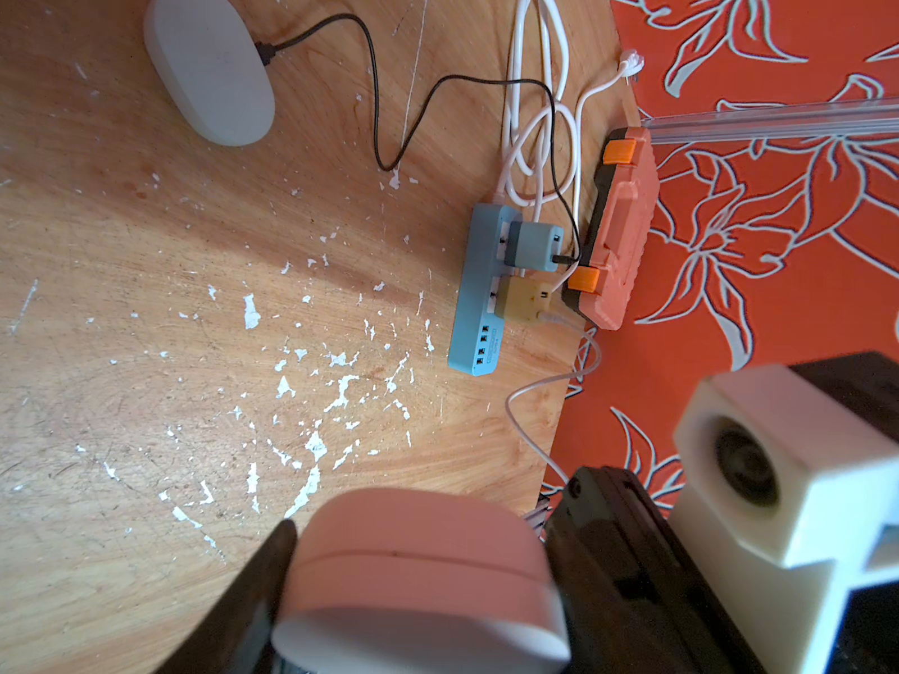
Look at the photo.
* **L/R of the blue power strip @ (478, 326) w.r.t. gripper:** Right.
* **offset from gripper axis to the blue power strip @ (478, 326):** Right by 5.7 cm; down by 7.8 cm.
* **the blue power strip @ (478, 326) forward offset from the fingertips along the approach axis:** 26.4 cm.
